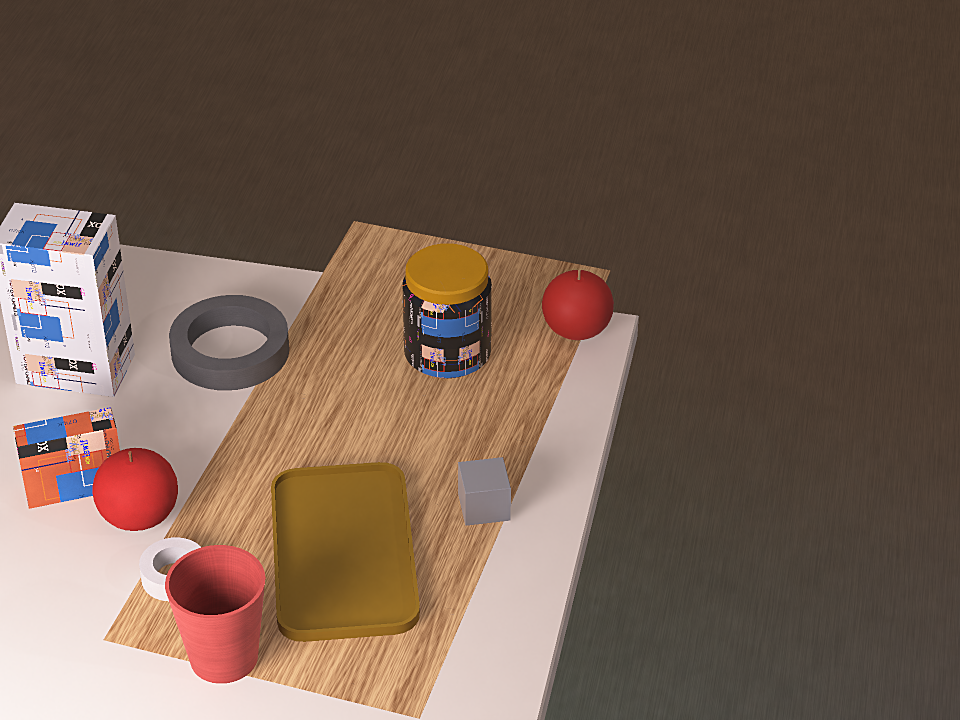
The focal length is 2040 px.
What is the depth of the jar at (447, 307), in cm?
185.7
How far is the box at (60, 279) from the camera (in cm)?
189.7
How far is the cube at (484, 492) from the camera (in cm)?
168.4
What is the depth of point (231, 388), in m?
1.86
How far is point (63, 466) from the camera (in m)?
1.73
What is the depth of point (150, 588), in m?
1.66
